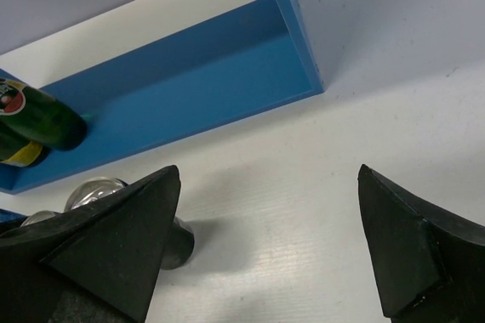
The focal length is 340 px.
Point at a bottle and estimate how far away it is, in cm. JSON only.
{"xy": [31, 112], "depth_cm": 43.4}
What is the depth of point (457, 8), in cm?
41.4
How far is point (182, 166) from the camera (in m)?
0.440
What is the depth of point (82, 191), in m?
0.278
